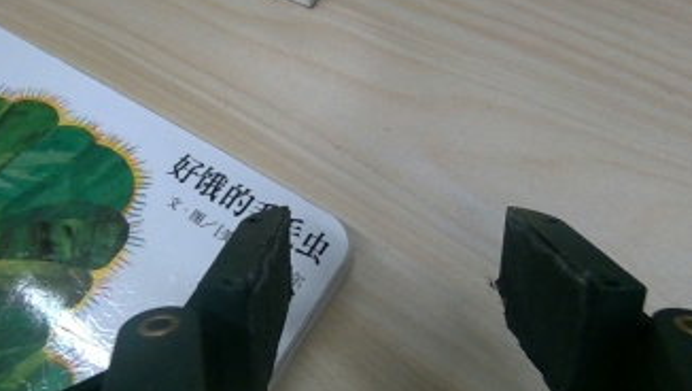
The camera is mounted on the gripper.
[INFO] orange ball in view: NO
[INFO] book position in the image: (43, 219)
